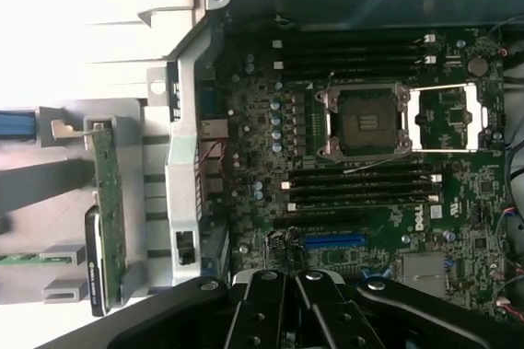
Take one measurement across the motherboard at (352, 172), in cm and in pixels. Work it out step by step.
Physical span ≈ 30.1 cm
Edge pixels: (205, 173), (501, 171)
Span in pixels = √((501 - 205)² + (173 - 171)²) = 296 px
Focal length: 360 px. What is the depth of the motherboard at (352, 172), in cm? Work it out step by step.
Distance from the camera = focal length × physical span / span in pixels = 360 × 30.1 / 296 = 36.6 cm
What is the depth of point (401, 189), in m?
0.361
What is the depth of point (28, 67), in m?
0.367
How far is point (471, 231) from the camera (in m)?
0.370
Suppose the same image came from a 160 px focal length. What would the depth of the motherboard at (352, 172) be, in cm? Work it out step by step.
Distance from the camera = focal length × physical span / span in pixels = 160 × 30.1 / 296 = 16.3 cm
